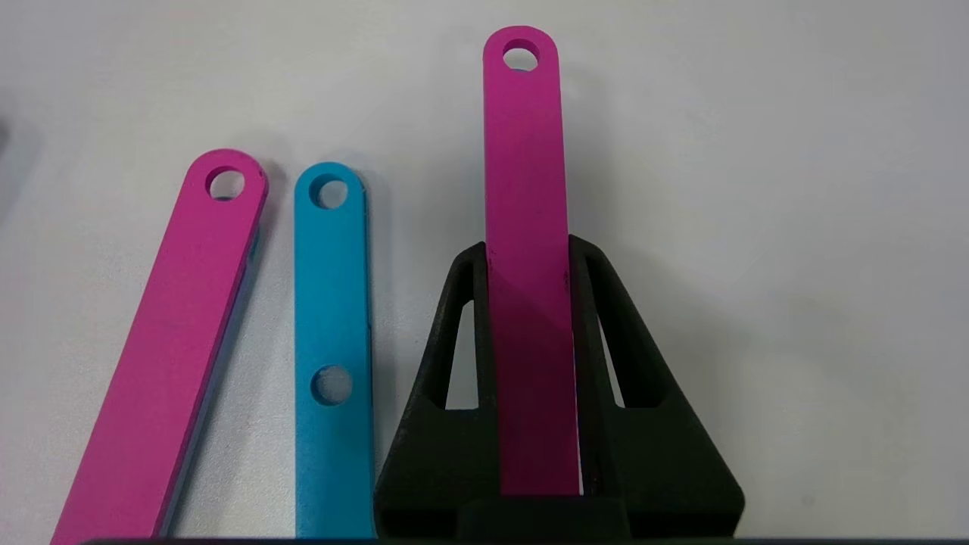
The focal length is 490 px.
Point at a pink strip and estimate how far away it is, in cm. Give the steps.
Location: (116, 506)
Opposite edges: (127, 341), (210, 372)
Apparent span = sqrt((210 - 127)^2 + (372 - 341)^2) = 89 px
Real span ≈ 2.1 cm
Distance = focal length * real span / apparent span = 490 * 2.1 / 89 = 11.6 cm
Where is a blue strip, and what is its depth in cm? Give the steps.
Location: (334, 426)
Opposite edges: (295, 351), (369, 350)
Apparent span = sqrt((369 - 295)^2 + (351 - 350)^2) = 74 px
Real span ≈ 1.9 cm
Distance = focal length * real span / apparent span = 490 * 1.9 / 74 = 12.6 cm
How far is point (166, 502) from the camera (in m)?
0.114
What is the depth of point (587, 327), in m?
0.100
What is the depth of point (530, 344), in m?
0.117
